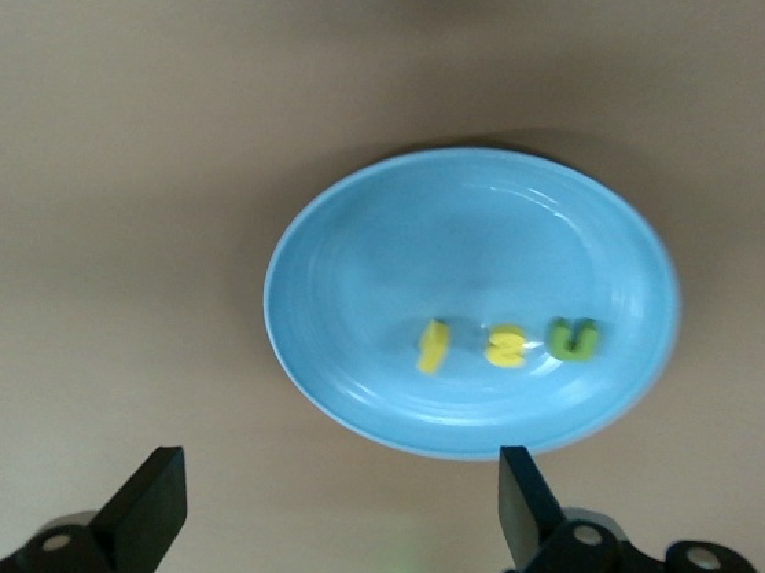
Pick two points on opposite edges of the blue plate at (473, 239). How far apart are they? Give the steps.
Physical size ≈ 19.2 cm
Edge pixels: (264, 303), (677, 303)
Size in the image = 677 - 264 = 413 px
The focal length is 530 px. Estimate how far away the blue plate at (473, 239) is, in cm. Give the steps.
Depth = focal length * physical size / size in the image = 530 * 19.2 / 413 = 24.6 cm
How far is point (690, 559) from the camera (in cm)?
9.5
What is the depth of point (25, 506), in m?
0.450
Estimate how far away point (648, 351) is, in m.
0.259
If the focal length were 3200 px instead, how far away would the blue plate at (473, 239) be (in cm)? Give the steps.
Depth = focal length * physical size / size in the image = 3200 * 19.2 / 413 = 148.8 cm
